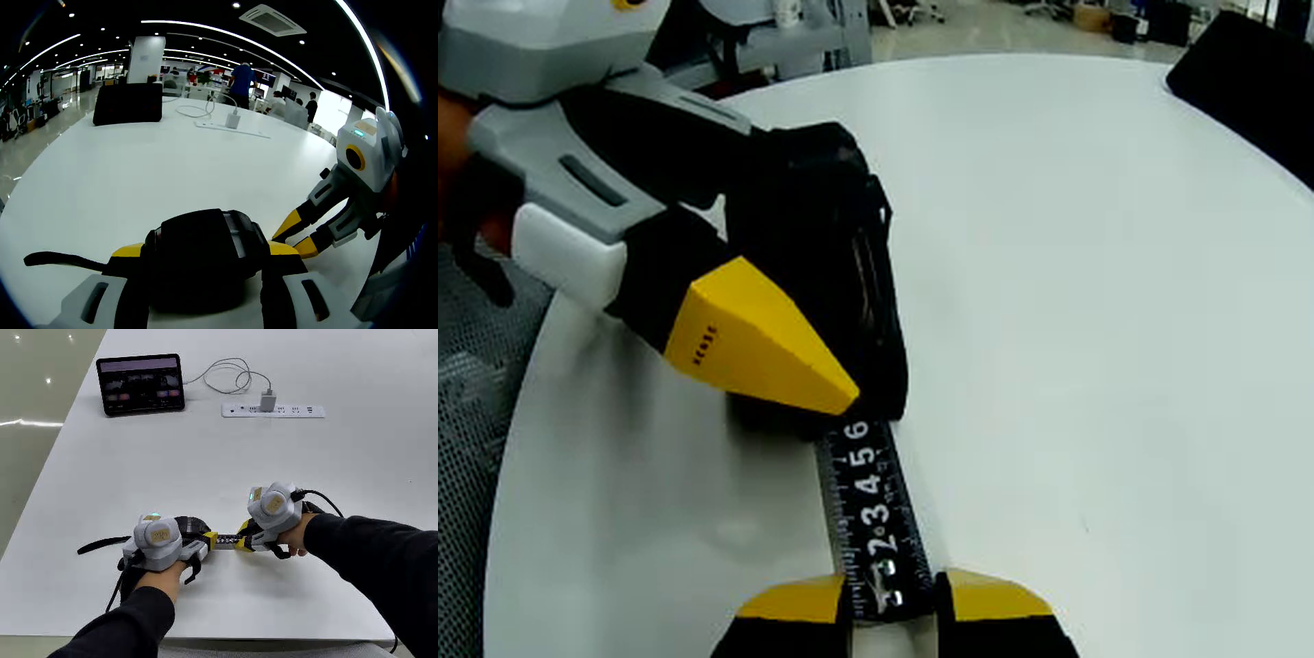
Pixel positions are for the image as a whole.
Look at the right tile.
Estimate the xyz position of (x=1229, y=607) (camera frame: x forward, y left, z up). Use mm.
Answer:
(93, -115, -87)

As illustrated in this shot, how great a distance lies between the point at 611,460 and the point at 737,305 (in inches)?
4.19

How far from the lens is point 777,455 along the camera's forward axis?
0.499 ft

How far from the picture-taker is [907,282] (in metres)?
0.201

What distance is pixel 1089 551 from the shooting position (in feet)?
0.383

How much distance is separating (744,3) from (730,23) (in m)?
0.059

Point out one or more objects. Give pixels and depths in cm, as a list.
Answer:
- blade [864,478]: 13.0 cm

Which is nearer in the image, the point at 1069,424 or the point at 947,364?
the point at 1069,424

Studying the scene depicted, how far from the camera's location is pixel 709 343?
10.6cm

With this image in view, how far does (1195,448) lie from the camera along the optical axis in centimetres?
13.3

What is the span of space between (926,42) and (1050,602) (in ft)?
12.105

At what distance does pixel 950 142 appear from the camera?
0.288 m

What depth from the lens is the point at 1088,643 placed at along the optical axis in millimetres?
98

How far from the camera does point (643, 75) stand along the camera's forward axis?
151mm

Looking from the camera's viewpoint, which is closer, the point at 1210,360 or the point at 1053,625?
the point at 1053,625

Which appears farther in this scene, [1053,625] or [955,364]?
[955,364]

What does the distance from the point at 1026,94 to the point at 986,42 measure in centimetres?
334.3

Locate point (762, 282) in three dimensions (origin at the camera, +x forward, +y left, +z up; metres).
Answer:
(0.113, 0.028, 0.012)
